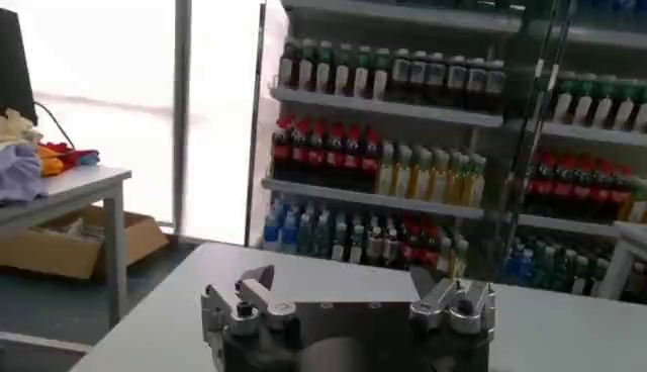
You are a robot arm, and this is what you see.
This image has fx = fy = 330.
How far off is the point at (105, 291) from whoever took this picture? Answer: In this image, the depth of the point at (105, 291) is roughly 67.3 inches.
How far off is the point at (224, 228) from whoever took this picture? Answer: In this image, the depth of the point at (224, 228) is roughly 84.2 inches.
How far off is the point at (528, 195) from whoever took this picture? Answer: In this image, the depth of the point at (528, 195) is roughly 51.4 inches.
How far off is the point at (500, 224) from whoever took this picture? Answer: In this image, the depth of the point at (500, 224) is roughly 48.0 inches.
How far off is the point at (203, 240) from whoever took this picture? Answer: In this image, the depth of the point at (203, 240) is roughly 85.0 inches.
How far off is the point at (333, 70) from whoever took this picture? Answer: In this image, the depth of the point at (333, 70) is roughly 50.3 inches.
